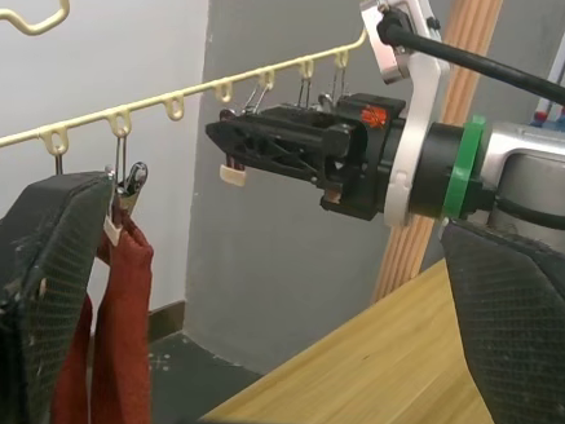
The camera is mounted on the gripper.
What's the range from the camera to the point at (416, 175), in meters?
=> Around 0.249 meters
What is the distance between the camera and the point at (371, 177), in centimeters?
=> Around 25.3 centimeters
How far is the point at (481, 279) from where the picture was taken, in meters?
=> Around 0.092 meters
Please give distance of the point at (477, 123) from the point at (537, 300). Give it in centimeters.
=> Around 18.6 centimeters
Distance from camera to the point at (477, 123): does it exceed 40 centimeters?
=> Nope
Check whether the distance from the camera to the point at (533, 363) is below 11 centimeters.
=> Yep
